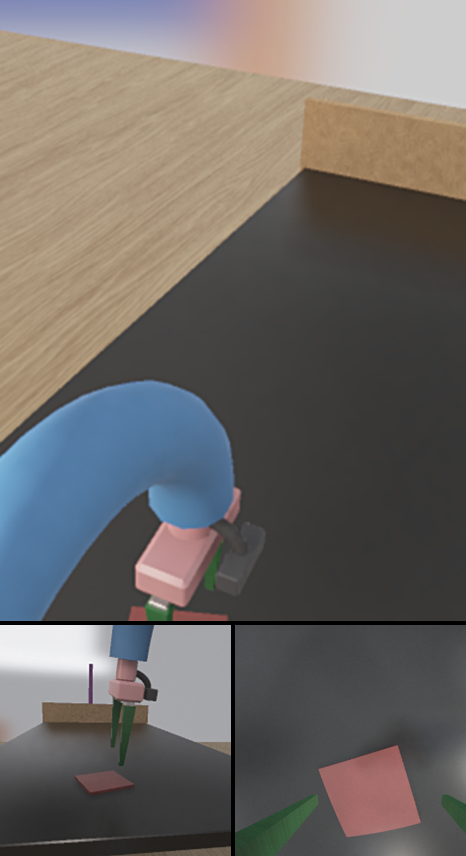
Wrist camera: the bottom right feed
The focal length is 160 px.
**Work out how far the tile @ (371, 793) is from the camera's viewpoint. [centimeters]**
The depth is 19.4 cm.

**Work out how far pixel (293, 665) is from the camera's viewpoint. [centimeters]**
The depth is 22.5 cm.

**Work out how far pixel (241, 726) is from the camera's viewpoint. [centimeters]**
The depth is 26.8 cm.

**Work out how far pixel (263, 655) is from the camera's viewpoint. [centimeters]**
The depth is 24.6 cm.

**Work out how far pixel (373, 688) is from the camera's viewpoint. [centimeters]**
The depth is 19.1 cm.

